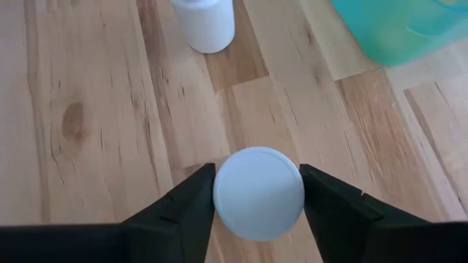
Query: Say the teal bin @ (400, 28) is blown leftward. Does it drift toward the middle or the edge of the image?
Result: the middle
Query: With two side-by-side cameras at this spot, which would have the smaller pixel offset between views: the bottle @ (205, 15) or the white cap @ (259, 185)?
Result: the bottle
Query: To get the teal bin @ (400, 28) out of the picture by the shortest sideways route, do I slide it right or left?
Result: right
